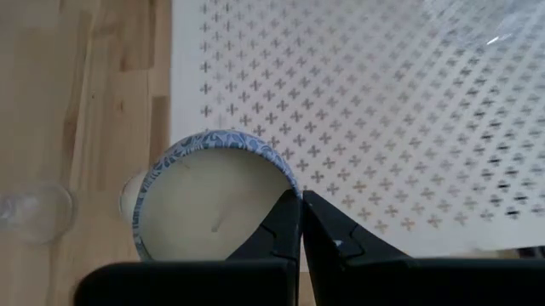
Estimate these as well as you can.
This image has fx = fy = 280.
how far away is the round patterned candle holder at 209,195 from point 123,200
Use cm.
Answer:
20.9 centimeters.
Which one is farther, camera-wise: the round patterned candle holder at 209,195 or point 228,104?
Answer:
Point 228,104.
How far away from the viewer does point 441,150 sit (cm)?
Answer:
17.1 centimeters.
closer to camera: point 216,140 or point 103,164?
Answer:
Point 216,140.
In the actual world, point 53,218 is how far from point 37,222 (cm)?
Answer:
1.6 centimeters.
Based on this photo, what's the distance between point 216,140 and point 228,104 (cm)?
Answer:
7.3 centimeters.
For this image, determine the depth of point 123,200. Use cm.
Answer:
27.8 centimeters.
